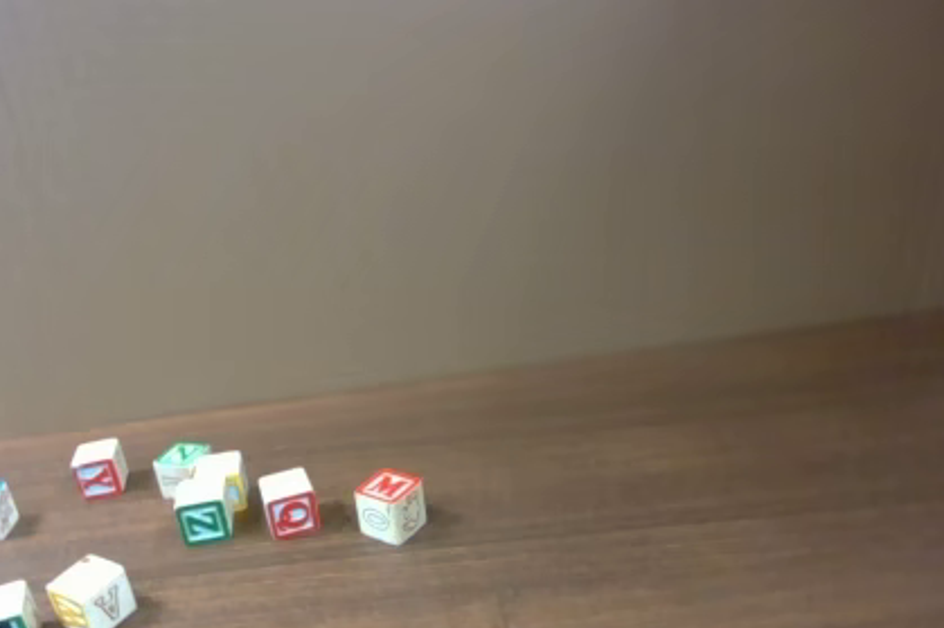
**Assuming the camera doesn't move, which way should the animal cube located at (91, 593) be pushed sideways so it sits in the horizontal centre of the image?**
right

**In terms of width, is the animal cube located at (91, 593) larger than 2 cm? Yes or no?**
Yes

